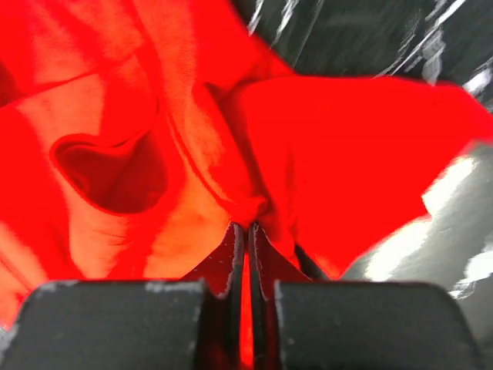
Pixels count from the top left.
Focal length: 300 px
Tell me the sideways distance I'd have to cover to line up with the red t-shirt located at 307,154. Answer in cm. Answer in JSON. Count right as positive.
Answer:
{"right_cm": 3}
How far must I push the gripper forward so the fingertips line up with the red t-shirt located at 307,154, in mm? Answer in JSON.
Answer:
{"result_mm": 18}
